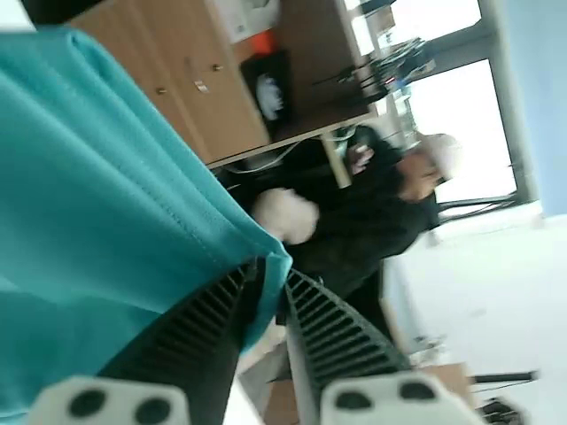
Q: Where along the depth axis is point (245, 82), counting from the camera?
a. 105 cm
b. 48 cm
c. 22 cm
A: a.
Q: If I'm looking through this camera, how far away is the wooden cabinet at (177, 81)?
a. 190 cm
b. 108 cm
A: b.
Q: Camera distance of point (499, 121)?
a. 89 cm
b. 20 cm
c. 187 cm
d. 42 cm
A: c.
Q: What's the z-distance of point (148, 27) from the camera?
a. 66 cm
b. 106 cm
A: b.
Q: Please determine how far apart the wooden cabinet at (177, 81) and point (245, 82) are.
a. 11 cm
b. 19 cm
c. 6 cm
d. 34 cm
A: b.
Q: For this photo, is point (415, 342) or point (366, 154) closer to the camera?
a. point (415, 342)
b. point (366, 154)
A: b.
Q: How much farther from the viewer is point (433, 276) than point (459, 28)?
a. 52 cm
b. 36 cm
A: b.
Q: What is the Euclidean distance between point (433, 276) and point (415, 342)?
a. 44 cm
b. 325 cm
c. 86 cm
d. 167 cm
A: a.
